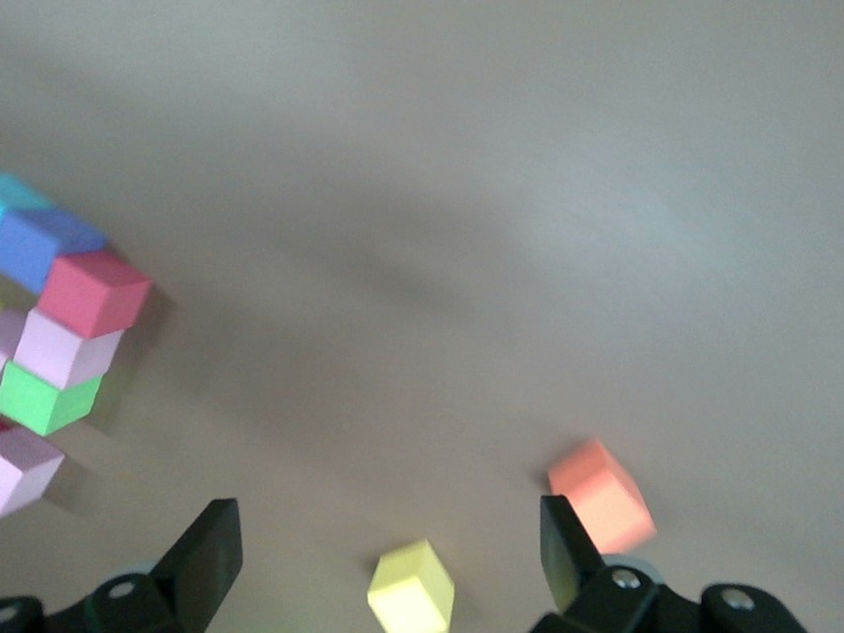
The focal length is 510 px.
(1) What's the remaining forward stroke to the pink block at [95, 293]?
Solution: Roughly 32.3 centimeters.
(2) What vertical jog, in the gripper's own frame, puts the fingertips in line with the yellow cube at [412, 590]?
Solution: 23.9 centimeters down.
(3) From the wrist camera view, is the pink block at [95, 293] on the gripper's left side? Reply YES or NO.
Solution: YES.
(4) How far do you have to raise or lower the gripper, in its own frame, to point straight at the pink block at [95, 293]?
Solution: 4.7 centimeters up.
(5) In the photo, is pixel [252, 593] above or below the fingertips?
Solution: Below.
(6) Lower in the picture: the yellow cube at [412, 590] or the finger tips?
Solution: The yellow cube at [412, 590].
